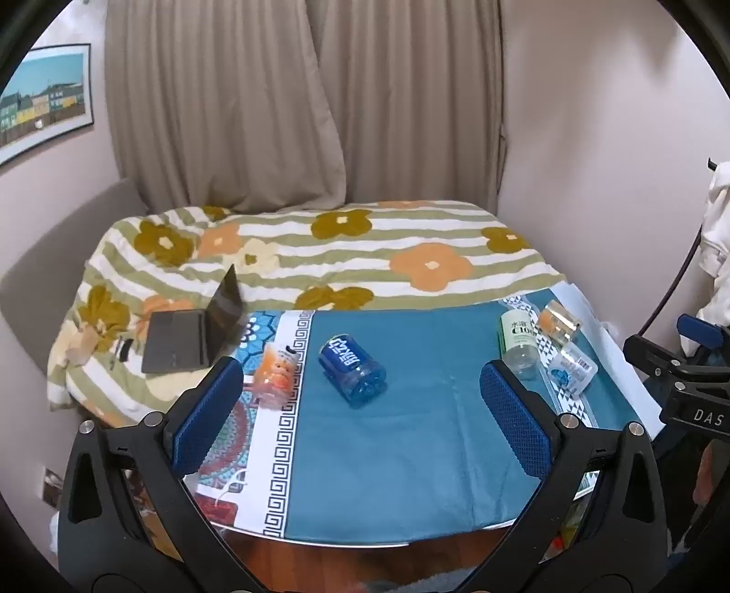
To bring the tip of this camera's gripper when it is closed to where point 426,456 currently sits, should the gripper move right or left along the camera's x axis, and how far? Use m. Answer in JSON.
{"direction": "right", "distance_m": 0.081}

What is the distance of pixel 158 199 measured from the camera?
1255mm

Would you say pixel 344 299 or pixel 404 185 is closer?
pixel 344 299

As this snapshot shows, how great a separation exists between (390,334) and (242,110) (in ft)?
4.183

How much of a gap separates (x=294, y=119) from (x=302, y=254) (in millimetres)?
683

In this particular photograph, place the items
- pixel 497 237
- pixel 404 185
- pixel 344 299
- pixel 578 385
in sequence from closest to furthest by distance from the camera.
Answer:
pixel 578 385 → pixel 344 299 → pixel 497 237 → pixel 404 185

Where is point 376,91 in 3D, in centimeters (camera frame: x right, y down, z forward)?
(6.6, -93.5, 115.5)

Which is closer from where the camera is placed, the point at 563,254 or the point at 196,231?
the point at 563,254

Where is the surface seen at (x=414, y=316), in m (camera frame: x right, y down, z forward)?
(0.095, 0.065, 0.515)

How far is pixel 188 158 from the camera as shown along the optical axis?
118.0 centimetres

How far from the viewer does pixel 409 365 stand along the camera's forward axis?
424 millimetres

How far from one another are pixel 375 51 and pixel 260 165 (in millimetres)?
822

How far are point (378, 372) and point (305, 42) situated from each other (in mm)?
1308

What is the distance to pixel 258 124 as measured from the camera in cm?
115.0

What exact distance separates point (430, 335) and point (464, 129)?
132.9 centimetres

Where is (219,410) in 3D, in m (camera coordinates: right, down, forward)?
(-0.051, 0.046, 0.084)

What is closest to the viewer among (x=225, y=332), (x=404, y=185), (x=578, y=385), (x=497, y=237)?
(x=578, y=385)

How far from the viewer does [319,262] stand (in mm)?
998

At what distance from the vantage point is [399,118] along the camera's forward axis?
4.130ft

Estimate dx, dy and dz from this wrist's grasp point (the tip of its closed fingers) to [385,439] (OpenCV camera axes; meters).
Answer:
(0.030, 0.173, 0.196)

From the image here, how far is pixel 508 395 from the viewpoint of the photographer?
84 mm

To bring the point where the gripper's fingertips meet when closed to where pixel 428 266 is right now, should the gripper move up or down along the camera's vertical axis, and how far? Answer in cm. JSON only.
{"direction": "up", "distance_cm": 8.5}

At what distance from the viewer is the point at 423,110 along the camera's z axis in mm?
1239

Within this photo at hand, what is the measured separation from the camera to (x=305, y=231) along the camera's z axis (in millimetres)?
1157

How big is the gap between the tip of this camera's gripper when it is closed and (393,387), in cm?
29.3

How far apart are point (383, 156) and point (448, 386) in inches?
51.11

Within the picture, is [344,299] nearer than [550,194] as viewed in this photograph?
Yes
